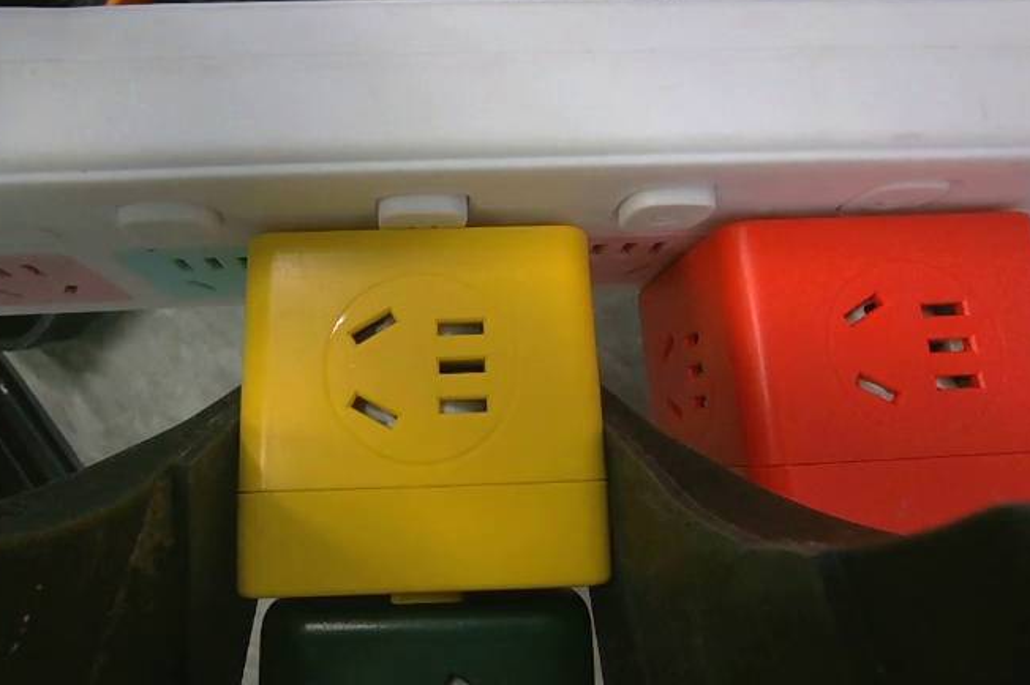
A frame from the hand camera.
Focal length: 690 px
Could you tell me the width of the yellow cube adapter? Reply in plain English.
Probably around 2.2 inches.

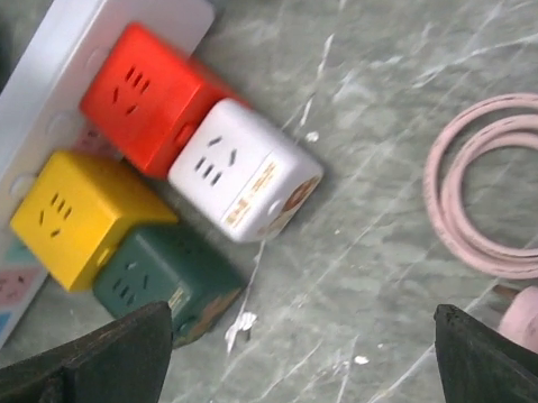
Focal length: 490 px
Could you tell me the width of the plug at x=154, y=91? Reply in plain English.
Probably around 2.4 inches.

